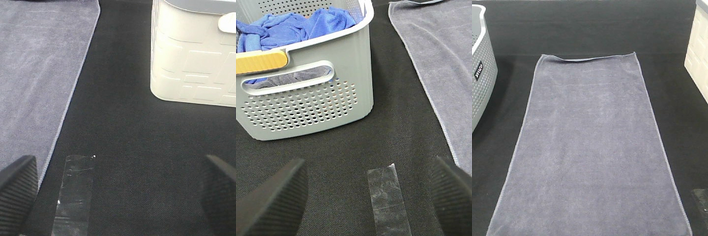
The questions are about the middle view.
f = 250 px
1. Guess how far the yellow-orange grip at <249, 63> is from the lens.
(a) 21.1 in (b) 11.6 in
(b)
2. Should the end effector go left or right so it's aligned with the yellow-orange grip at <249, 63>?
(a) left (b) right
(a)
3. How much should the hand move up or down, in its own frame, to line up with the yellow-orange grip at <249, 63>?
Up 0.8 in.
